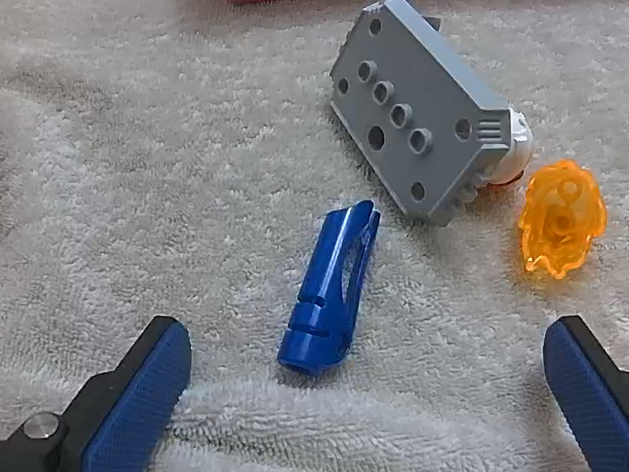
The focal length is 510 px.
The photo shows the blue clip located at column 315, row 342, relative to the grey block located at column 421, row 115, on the left.
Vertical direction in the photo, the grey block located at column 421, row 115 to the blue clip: down.
